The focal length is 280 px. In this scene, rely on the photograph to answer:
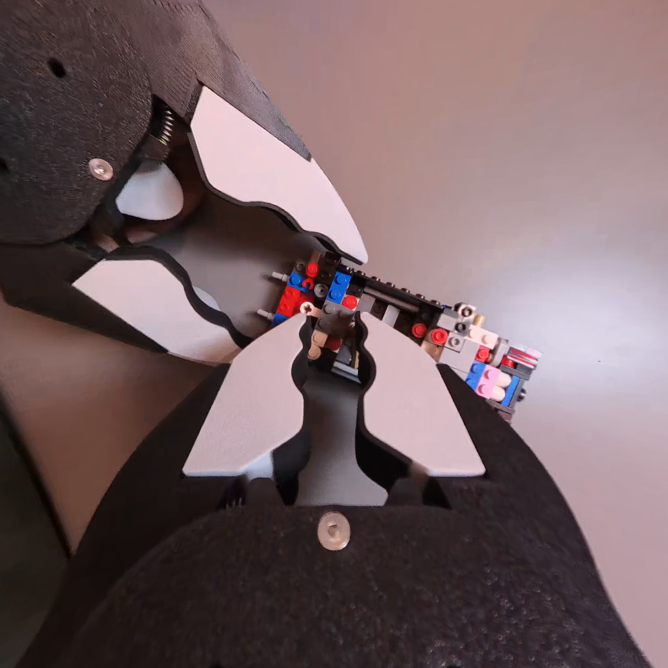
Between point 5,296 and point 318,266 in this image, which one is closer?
point 5,296

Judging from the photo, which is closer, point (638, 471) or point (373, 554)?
point (373, 554)

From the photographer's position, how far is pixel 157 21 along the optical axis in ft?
0.260

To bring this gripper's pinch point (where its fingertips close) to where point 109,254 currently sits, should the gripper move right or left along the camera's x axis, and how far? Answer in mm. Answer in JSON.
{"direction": "left", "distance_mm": 82}

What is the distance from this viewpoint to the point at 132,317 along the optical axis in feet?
0.360

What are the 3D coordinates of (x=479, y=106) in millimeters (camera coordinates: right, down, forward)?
(85, -132, 162)

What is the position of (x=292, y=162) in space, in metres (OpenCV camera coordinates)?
(-0.016, -0.065, 0.107)

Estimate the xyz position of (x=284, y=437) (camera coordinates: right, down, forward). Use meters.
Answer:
(-0.012, 0.026, 0.070)

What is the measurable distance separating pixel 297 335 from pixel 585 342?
0.166 metres

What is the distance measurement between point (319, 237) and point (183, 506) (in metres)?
0.106

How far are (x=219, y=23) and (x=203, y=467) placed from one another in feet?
0.813

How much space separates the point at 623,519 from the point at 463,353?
0.457 feet

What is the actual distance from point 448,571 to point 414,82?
8.76 inches

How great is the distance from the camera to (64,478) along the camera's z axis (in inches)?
6.97

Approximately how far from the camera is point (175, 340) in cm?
12.0

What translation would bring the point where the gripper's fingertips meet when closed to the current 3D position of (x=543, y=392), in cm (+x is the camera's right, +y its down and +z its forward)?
(12.1, 4.2, 1.7)

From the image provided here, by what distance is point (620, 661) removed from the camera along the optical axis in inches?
1.55

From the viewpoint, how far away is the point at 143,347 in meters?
0.116

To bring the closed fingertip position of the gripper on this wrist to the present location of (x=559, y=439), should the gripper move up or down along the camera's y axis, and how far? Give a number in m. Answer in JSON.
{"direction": "down", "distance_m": 0.069}

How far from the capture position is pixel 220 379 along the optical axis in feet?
0.288

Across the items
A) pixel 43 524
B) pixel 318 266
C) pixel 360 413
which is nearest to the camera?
pixel 360 413

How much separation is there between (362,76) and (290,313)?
0.148m

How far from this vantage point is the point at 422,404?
0.079m

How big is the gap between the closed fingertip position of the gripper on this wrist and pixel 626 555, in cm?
21.4

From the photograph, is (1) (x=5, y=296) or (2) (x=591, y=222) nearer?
(1) (x=5, y=296)

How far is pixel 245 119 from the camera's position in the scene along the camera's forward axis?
0.315 feet

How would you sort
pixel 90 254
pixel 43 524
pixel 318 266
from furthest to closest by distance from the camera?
pixel 43 524
pixel 318 266
pixel 90 254
